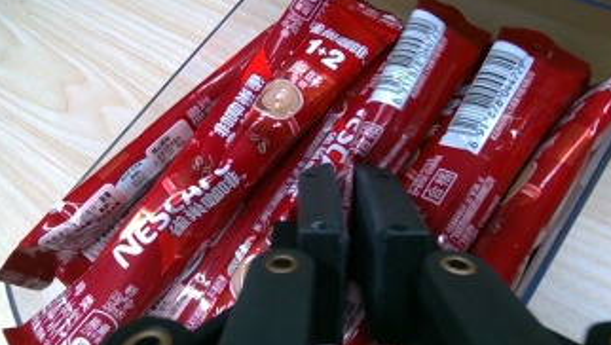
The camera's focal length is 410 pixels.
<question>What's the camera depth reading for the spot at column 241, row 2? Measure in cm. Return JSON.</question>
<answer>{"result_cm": 26.4}</answer>
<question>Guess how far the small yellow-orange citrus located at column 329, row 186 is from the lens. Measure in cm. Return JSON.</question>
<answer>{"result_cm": null}</answer>
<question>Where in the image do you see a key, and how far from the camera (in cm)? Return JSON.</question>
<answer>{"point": null, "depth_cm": null}</answer>
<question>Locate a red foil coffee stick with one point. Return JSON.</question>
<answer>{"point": [395, 143]}</answer>
